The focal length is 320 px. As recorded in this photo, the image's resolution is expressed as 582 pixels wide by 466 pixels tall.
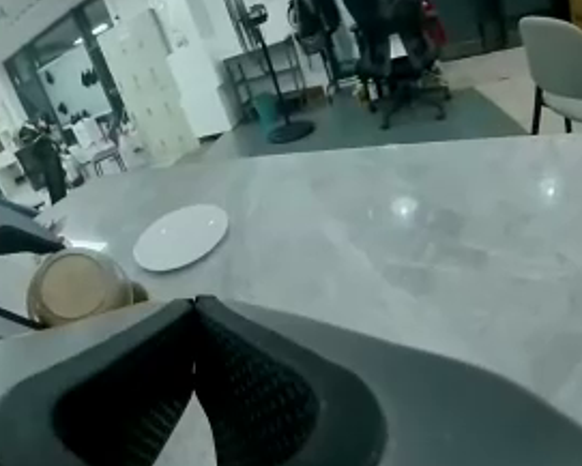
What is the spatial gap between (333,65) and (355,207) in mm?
3339

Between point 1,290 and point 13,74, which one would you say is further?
point 13,74

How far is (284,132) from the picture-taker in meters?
2.697

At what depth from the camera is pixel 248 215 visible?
49.8 centimetres

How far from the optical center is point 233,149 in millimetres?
2809

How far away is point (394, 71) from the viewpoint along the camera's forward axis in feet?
6.742

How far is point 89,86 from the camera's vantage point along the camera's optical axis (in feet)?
11.419

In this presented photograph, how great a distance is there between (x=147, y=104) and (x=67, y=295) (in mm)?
3640

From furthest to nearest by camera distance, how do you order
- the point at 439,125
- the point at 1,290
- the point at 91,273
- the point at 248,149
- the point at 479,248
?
the point at 248,149
the point at 439,125
the point at 1,290
the point at 479,248
the point at 91,273

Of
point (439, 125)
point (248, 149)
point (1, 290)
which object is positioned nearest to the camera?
point (1, 290)

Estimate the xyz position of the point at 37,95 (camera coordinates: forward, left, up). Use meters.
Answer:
(3.475, 3.670, 1.870)

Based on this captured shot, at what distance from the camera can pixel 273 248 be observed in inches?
16.74

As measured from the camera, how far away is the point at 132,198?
2.158ft

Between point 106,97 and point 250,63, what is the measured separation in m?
2.105

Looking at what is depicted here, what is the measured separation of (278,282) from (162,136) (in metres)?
3.633

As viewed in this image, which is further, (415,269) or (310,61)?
(310,61)

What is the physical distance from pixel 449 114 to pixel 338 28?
162.5 centimetres

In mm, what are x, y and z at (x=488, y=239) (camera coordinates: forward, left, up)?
(343, -207, -15)

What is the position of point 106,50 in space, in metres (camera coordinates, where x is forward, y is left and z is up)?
(2.866, 2.055, 2.036)

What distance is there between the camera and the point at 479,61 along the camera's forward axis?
9.419ft

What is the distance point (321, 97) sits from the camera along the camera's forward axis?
10.858ft

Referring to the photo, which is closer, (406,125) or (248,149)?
(406,125)

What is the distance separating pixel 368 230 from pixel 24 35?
17.100ft
